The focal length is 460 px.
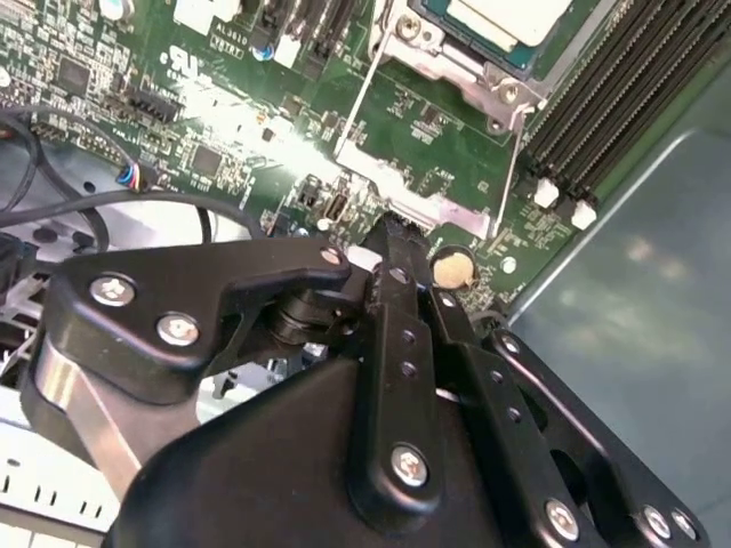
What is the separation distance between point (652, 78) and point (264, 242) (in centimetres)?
16.5

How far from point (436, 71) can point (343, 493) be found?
0.153 m

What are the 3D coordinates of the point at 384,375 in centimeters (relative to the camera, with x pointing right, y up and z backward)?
(0.4, -1.8, -7.7)

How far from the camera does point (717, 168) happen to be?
159 mm

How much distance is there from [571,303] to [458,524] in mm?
160

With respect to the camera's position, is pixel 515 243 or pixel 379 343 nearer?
pixel 379 343

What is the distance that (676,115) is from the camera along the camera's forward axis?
181 mm

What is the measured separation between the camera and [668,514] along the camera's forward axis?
0.271 feet

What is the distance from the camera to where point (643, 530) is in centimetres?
7.6

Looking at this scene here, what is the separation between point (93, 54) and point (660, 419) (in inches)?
12.71

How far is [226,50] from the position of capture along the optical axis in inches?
6.78

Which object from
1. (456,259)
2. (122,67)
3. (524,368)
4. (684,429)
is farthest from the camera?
(684,429)

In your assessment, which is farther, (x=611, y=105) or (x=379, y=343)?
(x=611, y=105)

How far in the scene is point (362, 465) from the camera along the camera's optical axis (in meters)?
0.061

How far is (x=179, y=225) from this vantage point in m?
0.227

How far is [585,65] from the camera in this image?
0.171 m

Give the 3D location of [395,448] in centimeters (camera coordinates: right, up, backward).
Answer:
(0.5, -2.5, -6.4)

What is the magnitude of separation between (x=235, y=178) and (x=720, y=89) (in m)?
0.197

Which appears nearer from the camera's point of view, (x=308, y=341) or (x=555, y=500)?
(x=555, y=500)

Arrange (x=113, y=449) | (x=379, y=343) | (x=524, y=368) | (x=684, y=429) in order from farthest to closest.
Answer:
(x=684, y=429) > (x=524, y=368) > (x=379, y=343) > (x=113, y=449)

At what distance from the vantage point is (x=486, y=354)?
102mm

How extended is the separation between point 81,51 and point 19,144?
6.1 centimetres

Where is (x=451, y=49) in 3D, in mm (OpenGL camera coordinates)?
(32, 82, -165)
